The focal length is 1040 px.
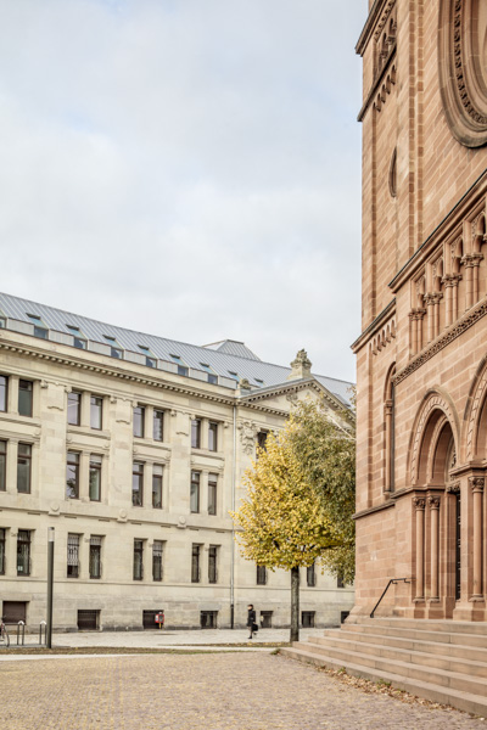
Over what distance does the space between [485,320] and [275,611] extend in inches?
2000

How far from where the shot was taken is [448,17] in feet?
73.2

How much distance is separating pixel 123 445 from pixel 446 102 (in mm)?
38637

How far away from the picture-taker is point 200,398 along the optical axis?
6303 cm

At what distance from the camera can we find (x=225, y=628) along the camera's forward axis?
61.9 m

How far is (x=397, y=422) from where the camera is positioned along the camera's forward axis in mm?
23312

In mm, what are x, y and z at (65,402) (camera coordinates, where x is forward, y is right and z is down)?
(54125, -9306, 1937)

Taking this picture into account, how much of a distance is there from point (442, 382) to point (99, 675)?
8.42 m

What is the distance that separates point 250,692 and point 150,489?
4460 cm

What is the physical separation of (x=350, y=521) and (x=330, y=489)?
147 cm

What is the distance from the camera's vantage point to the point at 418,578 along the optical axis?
21031 millimetres

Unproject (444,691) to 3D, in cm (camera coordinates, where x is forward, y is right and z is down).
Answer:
(1311, 255, 413)

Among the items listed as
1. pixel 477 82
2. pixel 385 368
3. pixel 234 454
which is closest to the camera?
pixel 477 82

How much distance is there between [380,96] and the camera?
2878 centimetres

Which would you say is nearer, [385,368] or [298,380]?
[385,368]

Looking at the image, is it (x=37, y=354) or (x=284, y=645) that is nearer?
(x=284, y=645)

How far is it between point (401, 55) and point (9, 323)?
32685 mm

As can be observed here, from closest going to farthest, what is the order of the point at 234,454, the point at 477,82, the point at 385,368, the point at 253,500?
the point at 477,82, the point at 385,368, the point at 253,500, the point at 234,454

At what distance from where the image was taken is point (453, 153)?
69.2 feet

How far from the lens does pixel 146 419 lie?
5947 cm

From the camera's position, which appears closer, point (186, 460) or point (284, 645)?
point (284, 645)

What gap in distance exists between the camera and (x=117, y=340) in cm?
6297

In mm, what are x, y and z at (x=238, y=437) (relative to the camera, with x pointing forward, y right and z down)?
(65562, -346, 4578)
